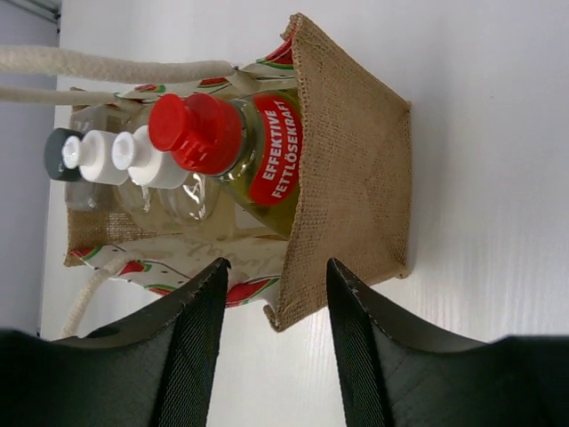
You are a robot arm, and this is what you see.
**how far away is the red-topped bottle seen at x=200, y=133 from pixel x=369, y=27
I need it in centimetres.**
around 24.0 centimetres

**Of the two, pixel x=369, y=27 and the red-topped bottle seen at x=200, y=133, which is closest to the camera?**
the red-topped bottle seen at x=200, y=133

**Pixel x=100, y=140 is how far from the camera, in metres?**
around 0.196 metres

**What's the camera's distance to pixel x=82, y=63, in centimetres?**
around 12.4 centimetres

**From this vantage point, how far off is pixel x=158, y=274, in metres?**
around 0.251 metres

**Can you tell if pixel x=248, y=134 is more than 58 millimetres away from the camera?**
yes

